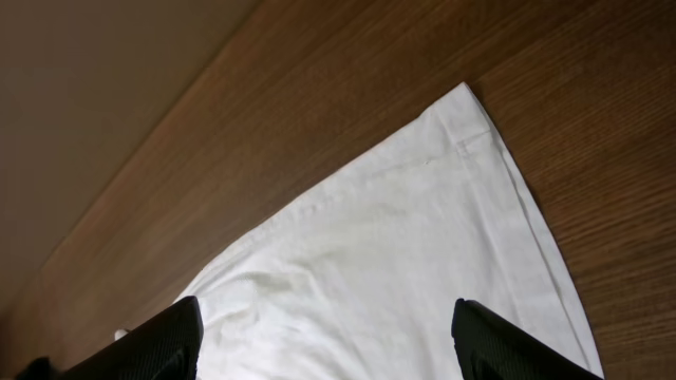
Question: Quick one: the spot at (238,35) nearer the lens than the spot at (566,178)? Answer yes or no.
Answer: No

Question: depth of the spot at (627,81)
Roughly is fine.
Answer: 194 mm

Question: Range to the spot at (102,172)? Roughly is fine.
Answer: 545 mm

Question: Which one is closer to the lens, the spot at (673,296) or the spot at (520,43), in this image?
Answer: The spot at (673,296)

Question: Where along the depth axis is the spot at (414,71), counting from the camera? Roughly is fine.
Answer: 273 mm

